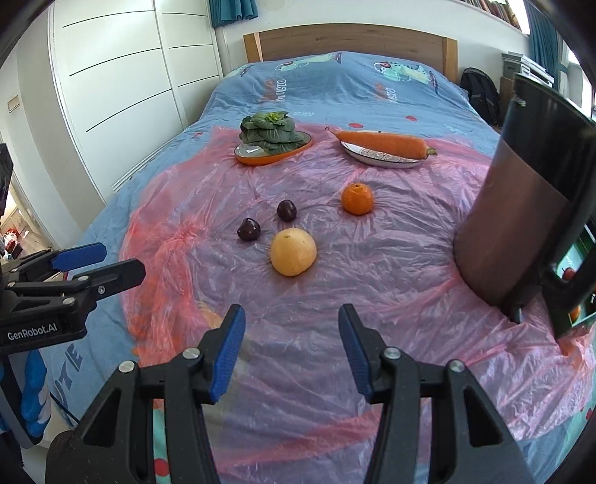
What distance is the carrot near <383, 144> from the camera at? around 38.5 cm
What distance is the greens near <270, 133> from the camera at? around 41.6 cm
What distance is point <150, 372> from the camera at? around 6.6 cm
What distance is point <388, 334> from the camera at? around 18.2 cm
